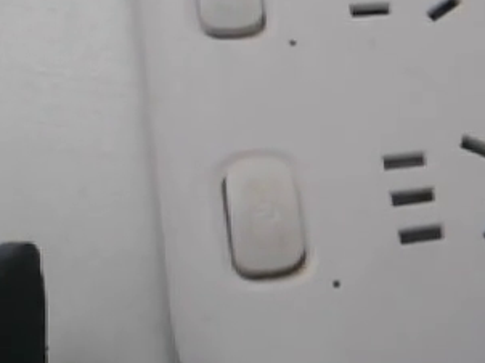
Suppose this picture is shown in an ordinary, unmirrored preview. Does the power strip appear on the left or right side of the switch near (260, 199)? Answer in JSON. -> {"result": "right"}
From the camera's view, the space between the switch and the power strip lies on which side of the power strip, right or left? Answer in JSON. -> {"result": "left"}
